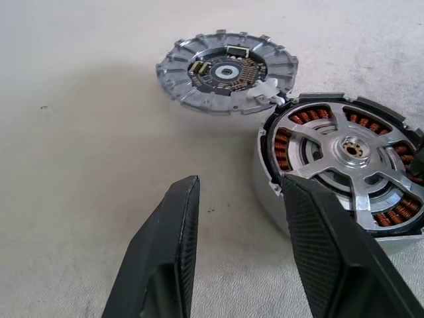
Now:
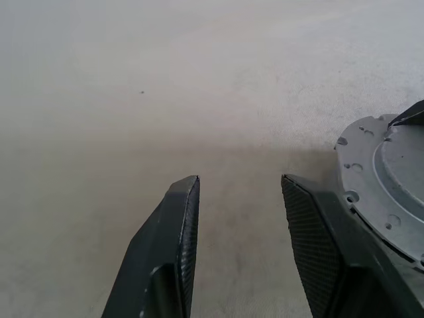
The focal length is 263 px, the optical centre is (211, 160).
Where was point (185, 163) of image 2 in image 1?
[91, 184]
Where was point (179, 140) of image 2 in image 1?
[87, 156]
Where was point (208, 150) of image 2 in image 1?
[120, 166]
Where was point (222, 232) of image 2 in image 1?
hidden
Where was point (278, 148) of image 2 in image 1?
[200, 158]
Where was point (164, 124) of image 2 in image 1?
[71, 137]
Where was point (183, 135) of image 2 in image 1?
[93, 149]
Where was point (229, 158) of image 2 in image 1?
[144, 173]
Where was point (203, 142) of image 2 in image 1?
[114, 156]
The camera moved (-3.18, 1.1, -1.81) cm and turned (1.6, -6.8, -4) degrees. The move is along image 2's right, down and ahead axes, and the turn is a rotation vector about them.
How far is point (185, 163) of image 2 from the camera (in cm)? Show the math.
Same point in image 1: (91, 184)
Lens distortion: small
With the camera's turn undone = (91, 184) rotated by (-1.6, 6.8, 4) degrees = (125, 183)
Parallax in x = 125 - 185 = -60 px
Pixels from centre = 125 - 211 = -86 px
Depth = (focal length * move right - pixels from centre * move ahead) / parallax = (263 * (-3.18) - (-86) * (-1.81)) / (-60) = (-836.34 - 155.66) / (-60) = -992 / (-60) = 16.5 cm
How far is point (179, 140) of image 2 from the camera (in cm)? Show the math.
Same point in image 1: (87, 156)
Lens distortion: small
With the camera's turn undone = (87, 156) rotated by (-1.6, 6.8, 4) degrees = (124, 156)
Parallax in x = 124 - 179 = -55 px
Pixels from centre = 124 - 211 = -87 px
Depth = (focal length * move right - pixels from centre * move ahead) / parallax = (263 * (-3.18) - (-87) * (-1.81)) / (-55) = (-836.34 - 157.47) / (-55) = -993.81 / (-55) = 18.1 cm
